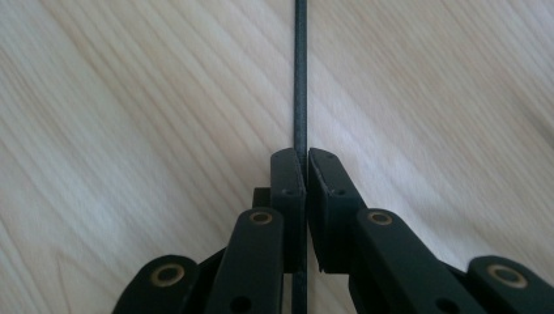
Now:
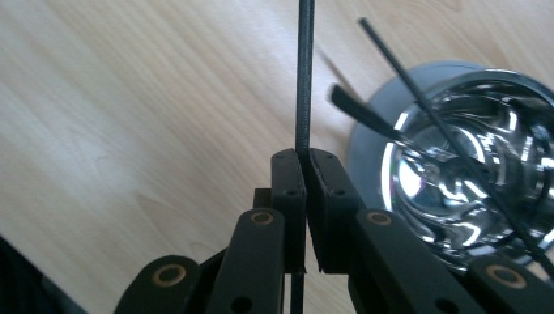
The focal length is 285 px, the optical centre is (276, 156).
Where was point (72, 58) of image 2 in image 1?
[88, 124]
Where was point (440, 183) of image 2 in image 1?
out of view
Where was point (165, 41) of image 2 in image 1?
[254, 102]
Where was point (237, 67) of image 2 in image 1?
[385, 156]
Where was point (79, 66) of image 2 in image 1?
[96, 138]
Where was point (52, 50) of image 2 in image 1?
[58, 110]
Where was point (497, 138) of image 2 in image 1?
out of view
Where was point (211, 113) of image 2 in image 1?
hidden
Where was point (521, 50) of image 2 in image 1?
out of view
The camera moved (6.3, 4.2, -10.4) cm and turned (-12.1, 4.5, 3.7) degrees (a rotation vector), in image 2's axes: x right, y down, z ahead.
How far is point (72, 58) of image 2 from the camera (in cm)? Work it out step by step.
In image 1: (88, 124)
Lens distortion: small
With the camera's turn undone = (88, 124) rotated by (12.1, -4.5, -3.7) degrees = (40, 71)
Shift in x = 40 − 72 = -32 px
Pixels from centre = 40 − 276 = -236 px
Depth = (focal length × move right − pixels from centre × move ahead) ÷ shift = (285 × 6.3 − (-236) × (-10.4)) ÷ (-32) = (1795.5 − 2454.4) ÷ (-32) = -658.9 ÷ (-32) = 20.6 cm
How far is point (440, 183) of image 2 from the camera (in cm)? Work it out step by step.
In image 1: out of view, so can't triangulate
Estimated depth ≈ 22.0 cm
